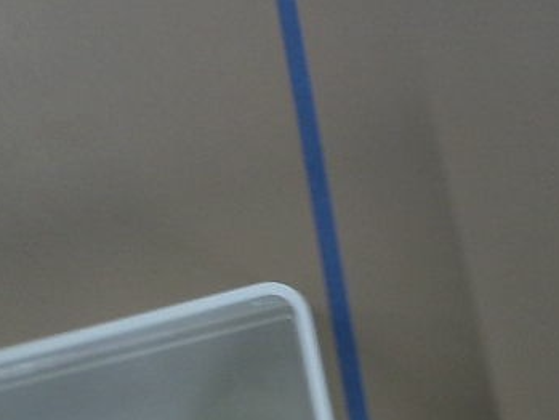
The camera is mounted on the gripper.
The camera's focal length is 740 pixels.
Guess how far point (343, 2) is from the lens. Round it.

38 centimetres

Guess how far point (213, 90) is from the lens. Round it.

39 centimetres

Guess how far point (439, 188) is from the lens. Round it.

37 centimetres

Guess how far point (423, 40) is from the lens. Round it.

38 centimetres

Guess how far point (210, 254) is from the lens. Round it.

38 centimetres

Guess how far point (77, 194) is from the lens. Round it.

39 centimetres

